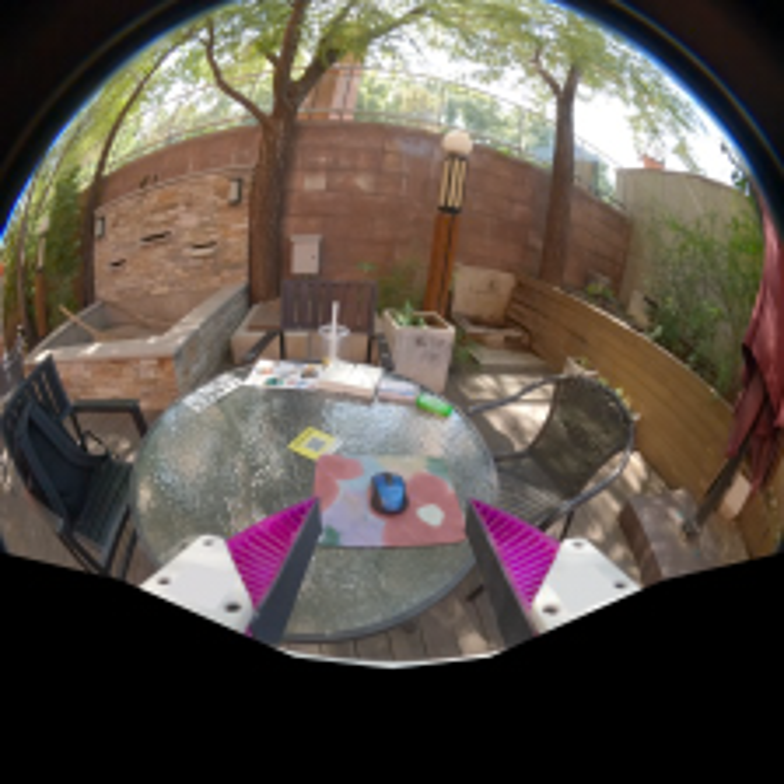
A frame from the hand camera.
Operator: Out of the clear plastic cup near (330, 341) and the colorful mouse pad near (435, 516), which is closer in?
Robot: colorful mouse pad
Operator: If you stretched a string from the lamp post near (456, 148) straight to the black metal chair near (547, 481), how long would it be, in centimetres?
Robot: 236.3
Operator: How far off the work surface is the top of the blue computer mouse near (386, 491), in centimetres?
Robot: 3.3
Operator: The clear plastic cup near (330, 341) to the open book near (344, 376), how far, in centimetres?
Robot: 12.4
